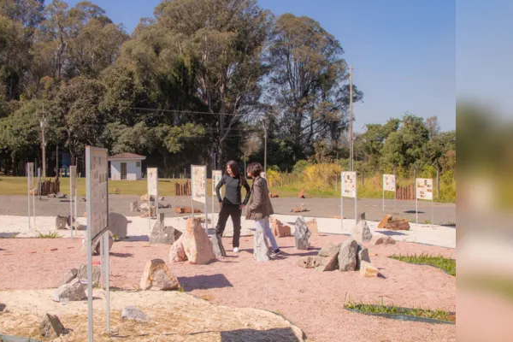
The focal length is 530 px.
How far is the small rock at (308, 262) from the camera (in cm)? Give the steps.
Opposite edges: (298, 262), (317, 261)
Physical size ≈ 29.0 cm
Apparent size = √((317 - 298)² + (262 - 261)²) = 19 px
Distance from the camera = focal length × physical size / apparent size = 530 × 29.0 / 19 = 808.9 cm
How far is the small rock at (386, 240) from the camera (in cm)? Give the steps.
Opposite edges: (374, 241), (396, 241)
Physical size ≈ 42.2 cm
Apparent size = 396 - 374 = 22 px
Distance from the camera = focal length × physical size / apparent size = 530 × 42.2 / 22 = 1016.6 cm
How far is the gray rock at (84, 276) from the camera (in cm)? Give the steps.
Opposite edges: (93, 264), (93, 287)
Physical size ≈ 27.6 cm
Apparent size = 287 - 264 = 23 px
Distance from the camera = focal length × physical size / apparent size = 530 × 27.6 / 23 = 636.0 cm
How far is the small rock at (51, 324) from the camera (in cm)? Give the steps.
Opposite edges: (39, 329), (66, 329)
Physical size ≈ 22.4 cm
Apparent size = 66 - 39 = 27 px
Distance from the camera = focal length × physical size / apparent size = 530 × 22.4 / 27 = 439.7 cm
